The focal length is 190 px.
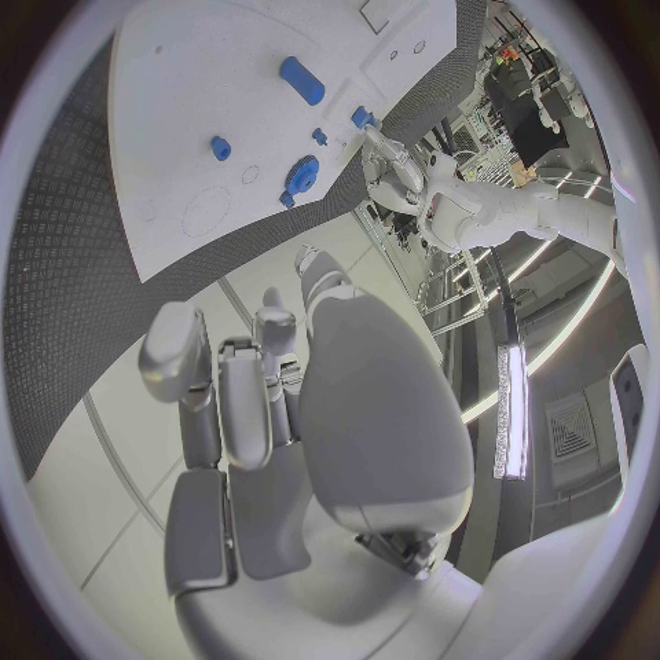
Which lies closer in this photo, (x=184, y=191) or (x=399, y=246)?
(x=184, y=191)

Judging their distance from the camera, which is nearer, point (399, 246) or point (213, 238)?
point (213, 238)

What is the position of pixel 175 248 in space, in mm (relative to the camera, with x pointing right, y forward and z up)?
(-183, 178, 81)

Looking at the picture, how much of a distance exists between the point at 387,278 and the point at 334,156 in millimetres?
948

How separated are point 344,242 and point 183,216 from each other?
99.9 cm

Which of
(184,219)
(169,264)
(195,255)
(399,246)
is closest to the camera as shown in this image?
(184,219)

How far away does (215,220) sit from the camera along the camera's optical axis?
0.668ft

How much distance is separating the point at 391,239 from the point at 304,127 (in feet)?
6.34

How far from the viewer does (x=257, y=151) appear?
162 millimetres

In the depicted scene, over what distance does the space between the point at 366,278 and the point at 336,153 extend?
0.86 metres

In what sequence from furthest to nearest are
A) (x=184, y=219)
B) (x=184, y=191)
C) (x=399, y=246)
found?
(x=399, y=246) → (x=184, y=219) → (x=184, y=191)

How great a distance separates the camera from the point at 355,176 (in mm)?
432

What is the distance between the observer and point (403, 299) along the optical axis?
116.0 centimetres

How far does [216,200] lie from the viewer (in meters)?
0.18

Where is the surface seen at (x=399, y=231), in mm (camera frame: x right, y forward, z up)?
(761, 1657, 786)

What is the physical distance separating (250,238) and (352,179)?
1.022 feet

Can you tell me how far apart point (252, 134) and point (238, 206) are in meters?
0.10

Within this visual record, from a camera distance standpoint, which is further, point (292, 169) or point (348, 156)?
point (348, 156)

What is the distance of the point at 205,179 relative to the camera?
14.0 centimetres

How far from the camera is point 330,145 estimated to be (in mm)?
238

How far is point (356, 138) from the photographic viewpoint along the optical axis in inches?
10.22

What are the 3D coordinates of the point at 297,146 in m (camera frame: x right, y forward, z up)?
(-0.034, 0.198, 0.195)

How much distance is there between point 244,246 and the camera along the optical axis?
13.08 inches
